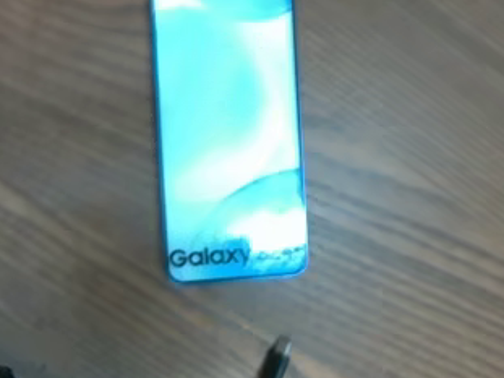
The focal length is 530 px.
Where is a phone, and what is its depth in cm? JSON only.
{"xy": [234, 203], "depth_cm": 27.9}
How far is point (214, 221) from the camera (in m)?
0.28
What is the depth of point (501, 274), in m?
0.32
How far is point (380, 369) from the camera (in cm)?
30.5
